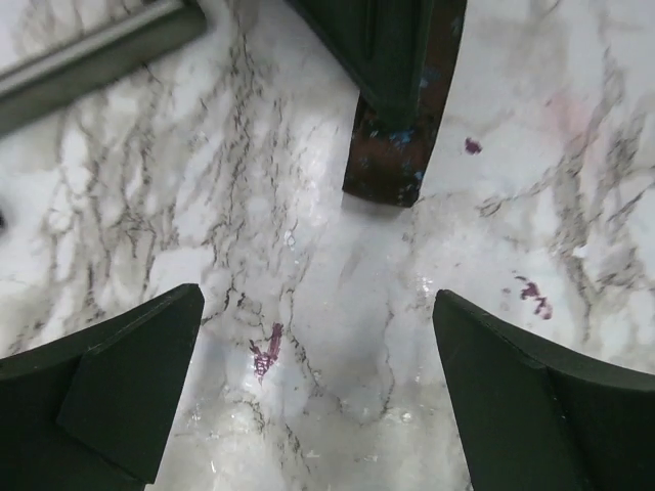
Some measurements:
- What is the depth value of the point at 609,160? No need to be exact. Reply in plain English.
- Close to 210 mm.
- I want to know how far the point at 28,283 is from the camera. No need to be exact. Reply in plain English.
- The depth is 191 mm.
- Is it the point at 487,113 or the point at 481,339 that's closer to the camera? Reply in plain English.
- That's the point at 481,339.
- Find the depth of the point at 398,346. No need to be exact. Reply in plain English.
- It's roughly 193 mm from the lens.
